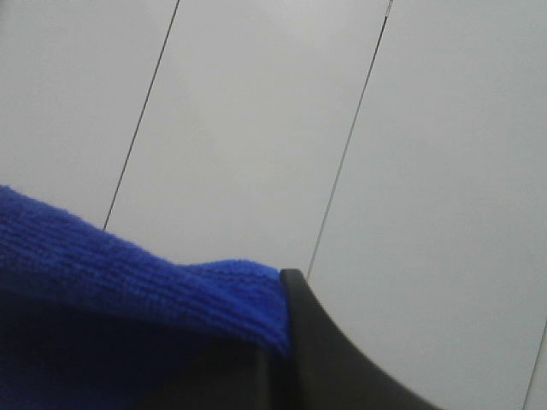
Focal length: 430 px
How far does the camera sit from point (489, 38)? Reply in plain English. Depth: 28.0 inches.
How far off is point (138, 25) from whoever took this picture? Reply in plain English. 30.6 inches from the camera.
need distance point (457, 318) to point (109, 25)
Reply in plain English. About 30.7 inches apart.
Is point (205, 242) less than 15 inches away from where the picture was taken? no
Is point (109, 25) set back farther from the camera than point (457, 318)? yes
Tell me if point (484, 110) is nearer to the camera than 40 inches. yes
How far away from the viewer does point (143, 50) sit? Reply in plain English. The camera is 30.4 inches from point (143, 50).
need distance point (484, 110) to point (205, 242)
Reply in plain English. Somewhere around 19.9 inches.
